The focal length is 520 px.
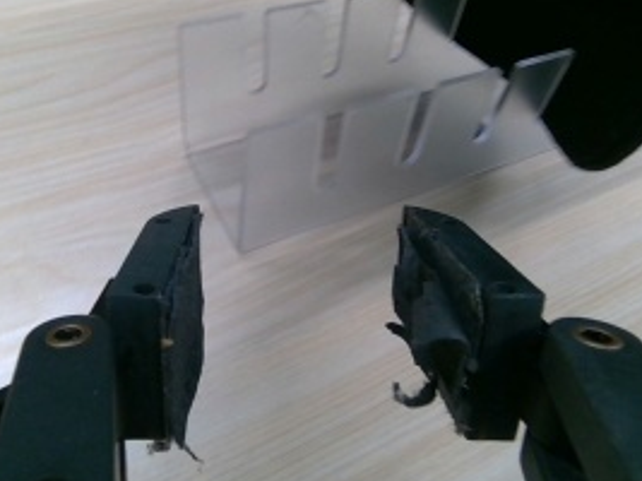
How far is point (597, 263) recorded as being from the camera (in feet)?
0.836

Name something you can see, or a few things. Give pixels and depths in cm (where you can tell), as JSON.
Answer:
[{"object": "rack", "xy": [349, 138], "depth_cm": 19.3}, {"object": "cap", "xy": [616, 18]}]

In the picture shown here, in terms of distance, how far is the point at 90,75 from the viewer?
0.277m

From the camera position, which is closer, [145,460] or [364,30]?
[145,460]

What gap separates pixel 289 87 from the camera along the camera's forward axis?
0.243 metres

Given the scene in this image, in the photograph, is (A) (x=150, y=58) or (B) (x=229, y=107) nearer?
(B) (x=229, y=107)

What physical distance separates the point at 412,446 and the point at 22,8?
33.3cm

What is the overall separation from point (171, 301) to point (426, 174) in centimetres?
18.8

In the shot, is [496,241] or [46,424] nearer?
[46,424]

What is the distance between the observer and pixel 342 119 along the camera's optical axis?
0.596 ft

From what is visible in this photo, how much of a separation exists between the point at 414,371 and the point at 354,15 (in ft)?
0.503

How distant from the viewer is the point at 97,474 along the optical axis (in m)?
0.048

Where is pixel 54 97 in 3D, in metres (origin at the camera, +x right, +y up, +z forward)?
(-0.143, 0.077, 0.263)

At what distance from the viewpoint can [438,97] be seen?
20.0 centimetres

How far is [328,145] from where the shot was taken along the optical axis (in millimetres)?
196

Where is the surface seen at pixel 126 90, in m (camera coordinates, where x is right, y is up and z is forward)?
(-0.108, 0.083, 0.275)

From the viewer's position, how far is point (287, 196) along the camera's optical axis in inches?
7.96

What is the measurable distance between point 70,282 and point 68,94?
4.74 inches
